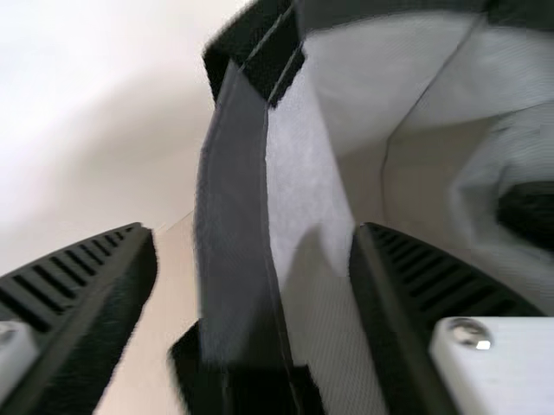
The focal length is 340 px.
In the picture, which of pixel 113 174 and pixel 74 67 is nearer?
pixel 74 67

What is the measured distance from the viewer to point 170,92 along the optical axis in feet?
0.793

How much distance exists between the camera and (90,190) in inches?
9.95

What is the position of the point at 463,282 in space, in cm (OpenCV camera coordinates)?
(4.6, 2.0, 8.3)

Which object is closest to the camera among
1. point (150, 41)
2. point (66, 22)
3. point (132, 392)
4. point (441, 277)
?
point (441, 277)

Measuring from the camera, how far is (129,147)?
251 mm

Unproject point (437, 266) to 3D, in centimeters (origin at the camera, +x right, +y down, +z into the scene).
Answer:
(4.2, 1.7, 8.9)

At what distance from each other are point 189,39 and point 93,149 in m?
0.097

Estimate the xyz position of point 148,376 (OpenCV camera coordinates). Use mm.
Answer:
(-130, 177, 339)

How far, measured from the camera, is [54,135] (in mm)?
196

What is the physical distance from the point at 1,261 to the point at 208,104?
7.55 inches

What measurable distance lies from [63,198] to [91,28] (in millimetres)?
124

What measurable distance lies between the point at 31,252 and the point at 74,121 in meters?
0.121

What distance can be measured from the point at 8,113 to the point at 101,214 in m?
0.130

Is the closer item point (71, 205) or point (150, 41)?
point (150, 41)

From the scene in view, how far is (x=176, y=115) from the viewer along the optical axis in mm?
264

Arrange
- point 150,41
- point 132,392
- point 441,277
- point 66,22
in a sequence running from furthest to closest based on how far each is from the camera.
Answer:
point 132,392 → point 150,41 → point 66,22 → point 441,277

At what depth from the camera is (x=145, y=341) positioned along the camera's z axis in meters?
0.353

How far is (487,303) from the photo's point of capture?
0.251 ft

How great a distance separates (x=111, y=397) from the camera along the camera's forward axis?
0.328 metres

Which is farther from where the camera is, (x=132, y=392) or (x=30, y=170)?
(x=132, y=392)

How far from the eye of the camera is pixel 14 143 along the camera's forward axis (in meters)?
0.182
